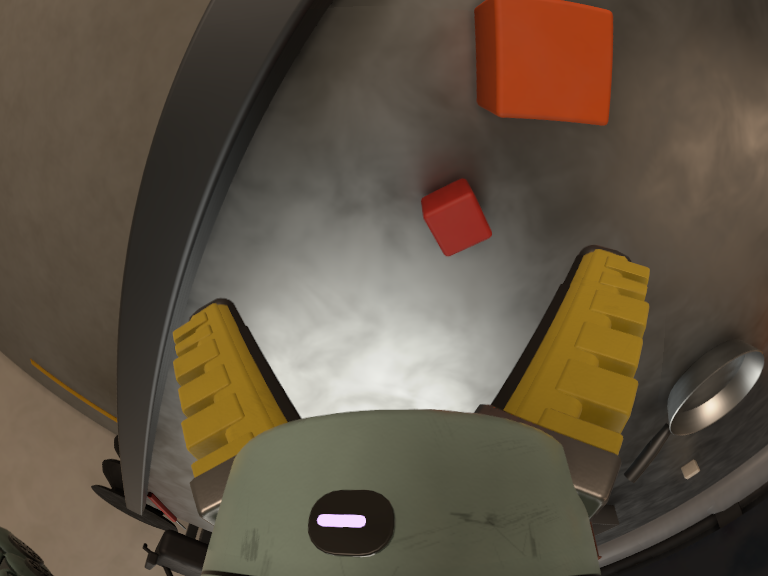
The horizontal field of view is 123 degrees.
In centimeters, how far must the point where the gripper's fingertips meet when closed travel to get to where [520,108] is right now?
10.7

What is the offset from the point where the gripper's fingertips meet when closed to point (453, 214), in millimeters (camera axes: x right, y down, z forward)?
(32, -48, 77)

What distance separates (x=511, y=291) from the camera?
259mm

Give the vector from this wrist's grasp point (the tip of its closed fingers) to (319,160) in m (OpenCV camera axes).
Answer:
(-0.046, -0.086, 0.091)

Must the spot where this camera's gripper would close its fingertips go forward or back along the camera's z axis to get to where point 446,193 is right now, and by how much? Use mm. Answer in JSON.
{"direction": "forward", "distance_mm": 85}

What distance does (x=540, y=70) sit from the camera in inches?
5.08

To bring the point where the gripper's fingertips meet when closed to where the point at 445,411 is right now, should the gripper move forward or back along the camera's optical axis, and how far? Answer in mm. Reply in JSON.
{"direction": "back", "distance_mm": 72}

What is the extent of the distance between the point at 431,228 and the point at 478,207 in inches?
1.15

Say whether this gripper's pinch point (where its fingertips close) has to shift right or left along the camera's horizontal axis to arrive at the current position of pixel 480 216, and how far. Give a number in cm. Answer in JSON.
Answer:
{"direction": "right", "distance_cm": 4.8}

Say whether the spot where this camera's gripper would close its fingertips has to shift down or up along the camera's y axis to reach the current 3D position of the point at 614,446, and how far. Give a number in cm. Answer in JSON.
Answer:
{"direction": "down", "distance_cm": 1.9}

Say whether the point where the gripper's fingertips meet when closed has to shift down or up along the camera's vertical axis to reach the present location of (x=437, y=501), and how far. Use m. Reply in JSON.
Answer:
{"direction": "down", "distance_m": 0.016}

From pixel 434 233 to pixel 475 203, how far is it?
0.096ft

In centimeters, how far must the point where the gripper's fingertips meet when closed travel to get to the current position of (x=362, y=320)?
16.6

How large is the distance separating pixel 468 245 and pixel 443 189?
0.038 metres

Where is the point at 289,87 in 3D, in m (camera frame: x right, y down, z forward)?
(-0.055, -0.117, 0.182)

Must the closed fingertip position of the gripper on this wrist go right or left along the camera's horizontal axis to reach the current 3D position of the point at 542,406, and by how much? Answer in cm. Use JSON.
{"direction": "right", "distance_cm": 2.2}

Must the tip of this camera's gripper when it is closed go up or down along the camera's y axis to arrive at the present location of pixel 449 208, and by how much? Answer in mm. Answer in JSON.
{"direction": "up", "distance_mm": 51}

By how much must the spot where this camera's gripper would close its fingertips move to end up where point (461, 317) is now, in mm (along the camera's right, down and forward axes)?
(54, 16, 157)

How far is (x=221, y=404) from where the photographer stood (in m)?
0.074

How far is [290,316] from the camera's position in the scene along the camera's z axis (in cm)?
28.2
